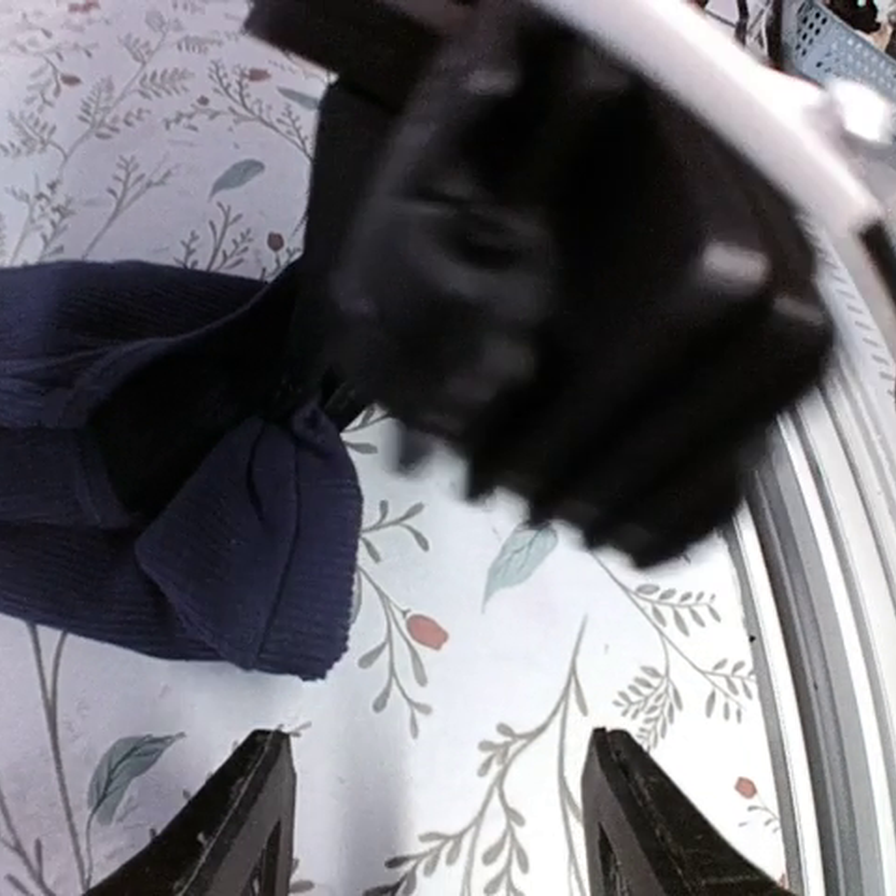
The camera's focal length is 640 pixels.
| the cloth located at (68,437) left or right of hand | left |
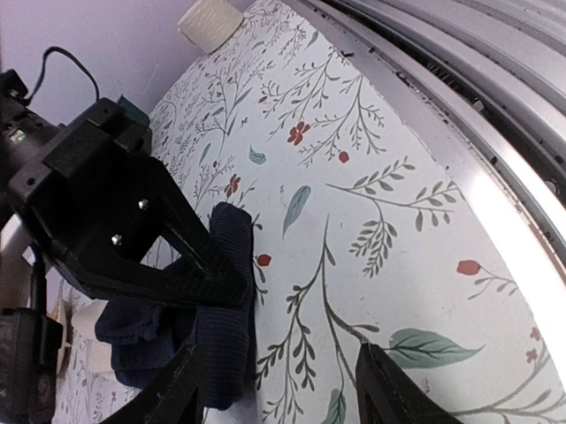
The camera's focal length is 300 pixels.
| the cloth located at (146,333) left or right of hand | left |
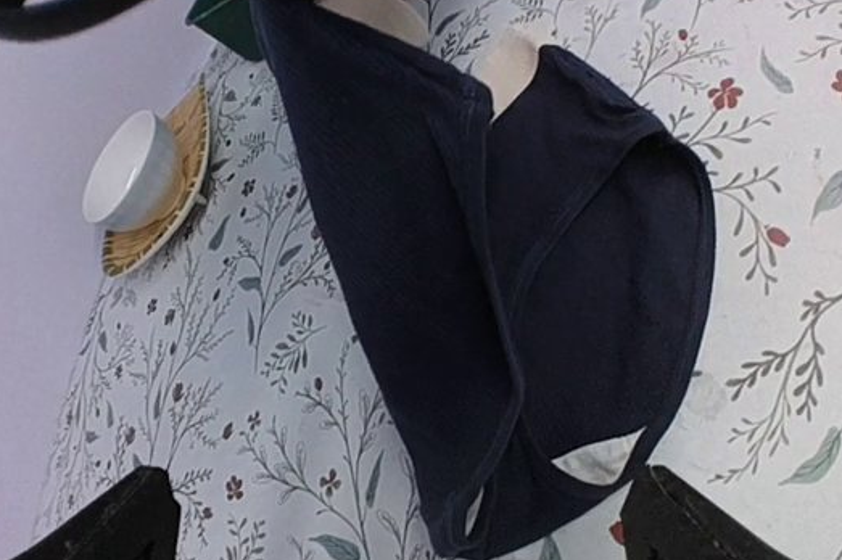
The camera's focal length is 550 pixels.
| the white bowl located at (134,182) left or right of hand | left |
